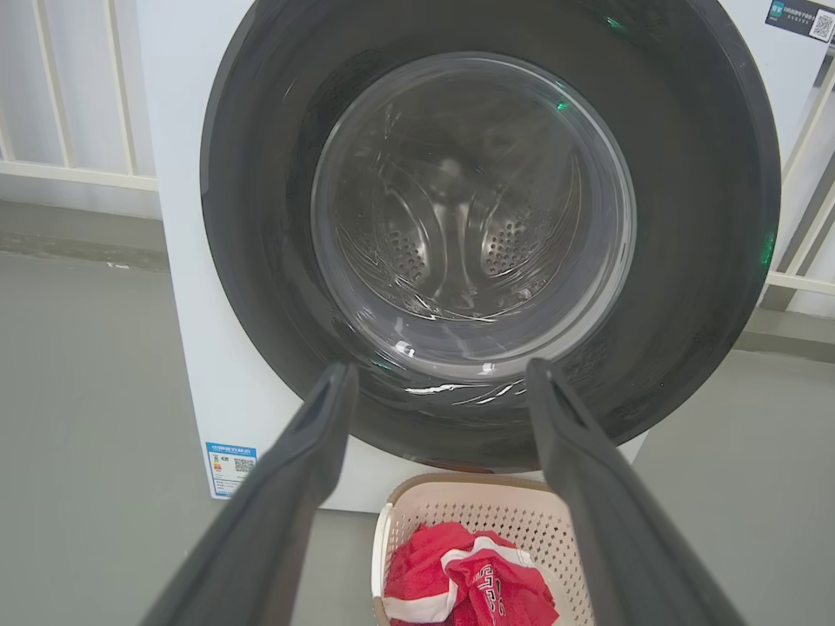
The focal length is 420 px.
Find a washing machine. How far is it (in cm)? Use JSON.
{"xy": [569, 250], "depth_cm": 47.7}
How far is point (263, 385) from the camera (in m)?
0.526
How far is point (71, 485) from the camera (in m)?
0.576
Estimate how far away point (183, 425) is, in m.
0.710
